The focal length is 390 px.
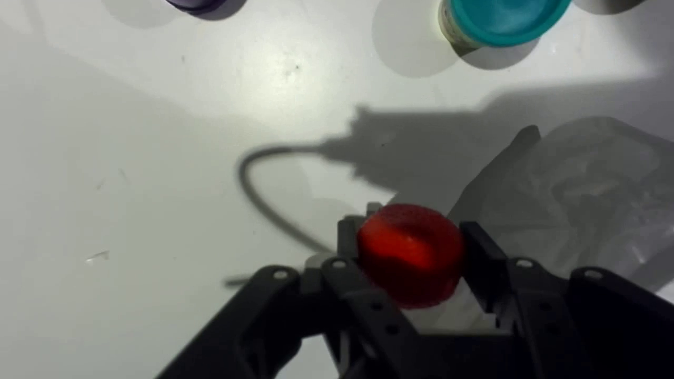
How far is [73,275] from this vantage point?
252 mm

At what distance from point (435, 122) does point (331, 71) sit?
6.6 cm

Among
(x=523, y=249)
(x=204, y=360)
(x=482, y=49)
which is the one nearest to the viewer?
(x=204, y=360)

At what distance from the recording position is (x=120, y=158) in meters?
0.234

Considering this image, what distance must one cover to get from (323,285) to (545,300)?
0.062m

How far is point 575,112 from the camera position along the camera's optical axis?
0.218 metres

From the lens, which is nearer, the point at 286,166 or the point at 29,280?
the point at 286,166

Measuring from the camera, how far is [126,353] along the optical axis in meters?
0.263

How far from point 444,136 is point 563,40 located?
3.15 inches

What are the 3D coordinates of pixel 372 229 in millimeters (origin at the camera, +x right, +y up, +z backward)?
(14, -15, -154)

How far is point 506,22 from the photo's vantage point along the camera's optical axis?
160 millimetres

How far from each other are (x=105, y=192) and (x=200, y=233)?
63mm

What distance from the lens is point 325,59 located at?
21.7 cm

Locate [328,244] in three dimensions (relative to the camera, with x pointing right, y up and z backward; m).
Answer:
(-0.006, -0.033, -0.240)

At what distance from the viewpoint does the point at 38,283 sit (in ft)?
0.835

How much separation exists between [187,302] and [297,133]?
132mm

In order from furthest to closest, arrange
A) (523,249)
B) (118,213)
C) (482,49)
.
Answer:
(118,213) → (482,49) → (523,249)

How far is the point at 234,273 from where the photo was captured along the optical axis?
247mm

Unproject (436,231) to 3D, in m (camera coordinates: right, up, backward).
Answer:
(0.038, -0.015, -0.150)

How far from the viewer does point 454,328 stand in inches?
9.72

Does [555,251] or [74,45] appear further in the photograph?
[74,45]

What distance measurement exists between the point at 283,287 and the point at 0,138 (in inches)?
9.20

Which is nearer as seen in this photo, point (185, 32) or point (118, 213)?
point (185, 32)
